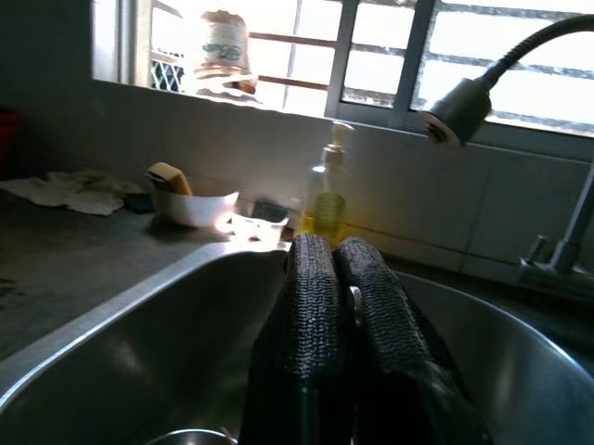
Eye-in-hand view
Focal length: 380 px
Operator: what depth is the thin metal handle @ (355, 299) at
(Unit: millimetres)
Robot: 70 mm.
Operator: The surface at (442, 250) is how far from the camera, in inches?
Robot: 22.2 in.
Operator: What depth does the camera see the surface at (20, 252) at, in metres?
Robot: 0.420 m.
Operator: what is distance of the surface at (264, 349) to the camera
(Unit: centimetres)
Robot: 6.2 cm.
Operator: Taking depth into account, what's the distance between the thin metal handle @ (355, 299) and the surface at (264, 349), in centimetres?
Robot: 1.9 cm.
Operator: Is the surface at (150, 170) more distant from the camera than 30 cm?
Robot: Yes.
